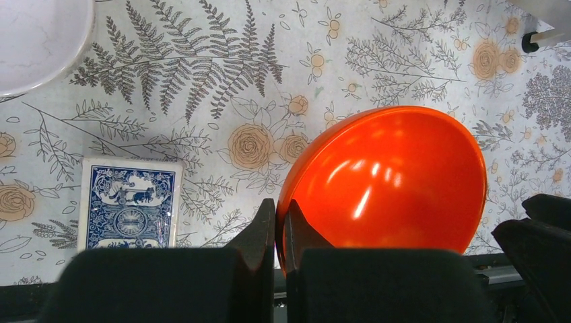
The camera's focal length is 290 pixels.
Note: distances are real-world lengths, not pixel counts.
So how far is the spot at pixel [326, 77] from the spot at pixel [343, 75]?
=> Around 0.7 in, point to point.
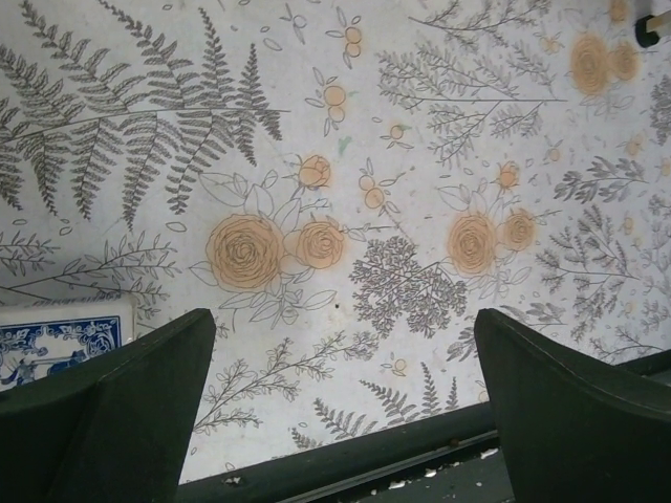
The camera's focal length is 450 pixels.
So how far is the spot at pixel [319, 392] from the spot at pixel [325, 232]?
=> Around 3.5 in, point to point.
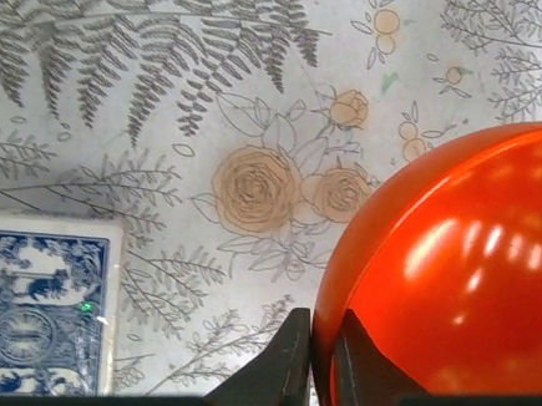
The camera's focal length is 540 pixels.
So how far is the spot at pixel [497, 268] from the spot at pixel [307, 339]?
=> Around 3.1 in, point to point.
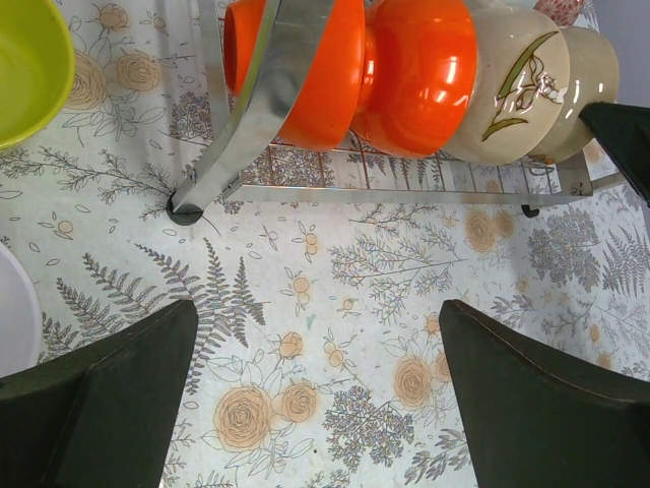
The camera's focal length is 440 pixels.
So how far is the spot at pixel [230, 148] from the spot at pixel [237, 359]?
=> Around 6.0 in, point to point.
